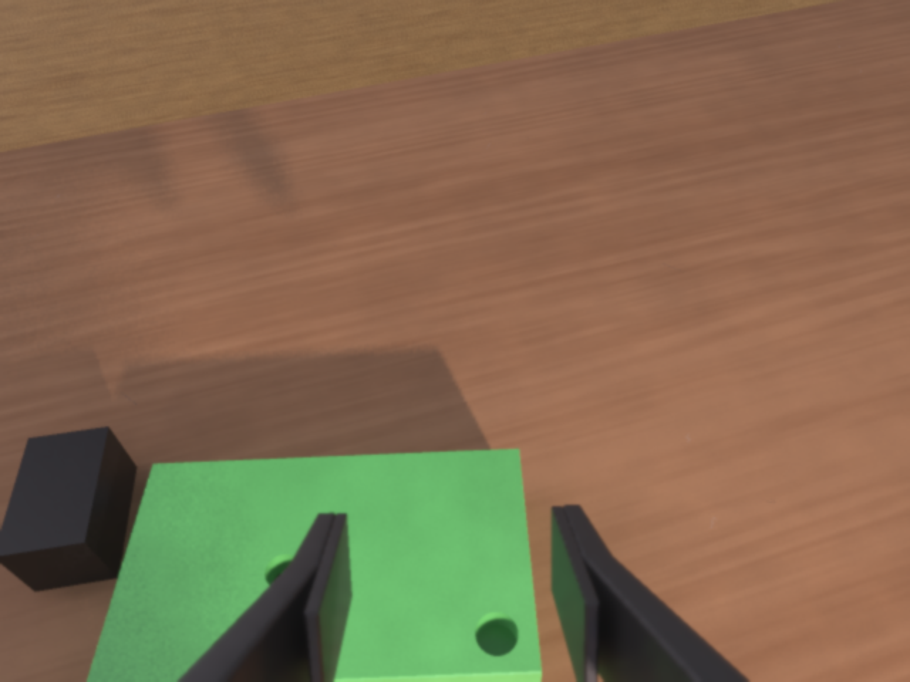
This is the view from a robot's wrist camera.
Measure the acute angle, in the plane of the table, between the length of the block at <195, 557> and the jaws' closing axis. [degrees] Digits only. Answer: 0
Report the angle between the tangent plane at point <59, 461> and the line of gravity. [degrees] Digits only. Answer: 90
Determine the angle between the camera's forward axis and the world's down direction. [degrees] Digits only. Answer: 42
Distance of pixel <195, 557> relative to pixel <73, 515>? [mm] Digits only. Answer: 57
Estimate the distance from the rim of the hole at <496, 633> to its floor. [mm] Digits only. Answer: 11
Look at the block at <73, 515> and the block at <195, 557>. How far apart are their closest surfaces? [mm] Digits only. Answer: 19
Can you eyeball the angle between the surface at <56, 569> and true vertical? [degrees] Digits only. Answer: 0
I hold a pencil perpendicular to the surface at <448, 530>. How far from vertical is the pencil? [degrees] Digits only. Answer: 0
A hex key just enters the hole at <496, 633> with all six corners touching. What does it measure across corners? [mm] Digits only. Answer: 14
